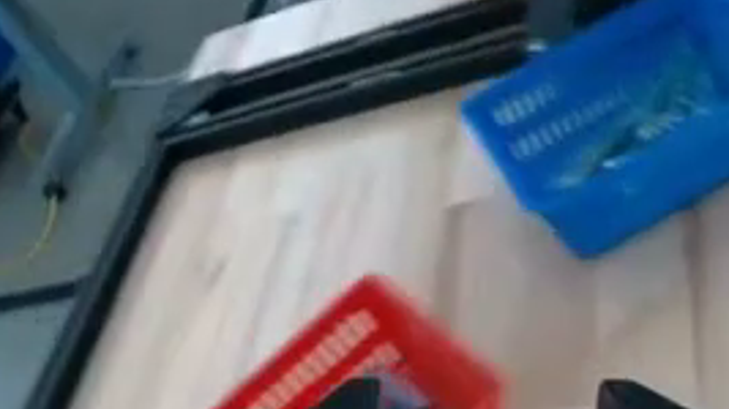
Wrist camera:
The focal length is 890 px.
From where the picture was taken, the blue basket located at (x=653, y=184) is about 41.9 cm away.
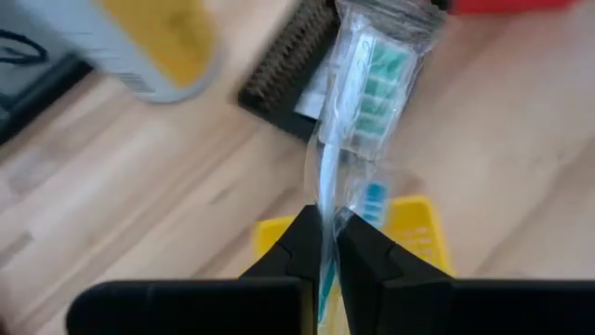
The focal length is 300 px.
From where the picture was taken, pixel (x=208, y=91) is about 29.1 cm away.
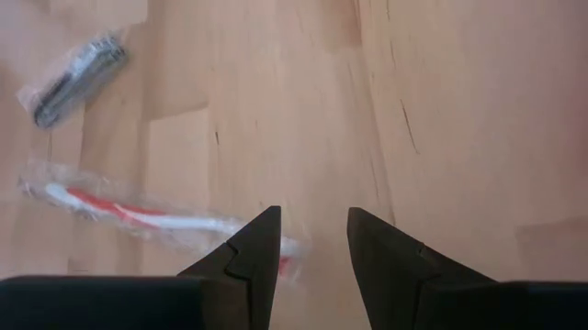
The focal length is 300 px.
From where the picture was taken, pixel (x=61, y=59) is about 21.9 cm away.
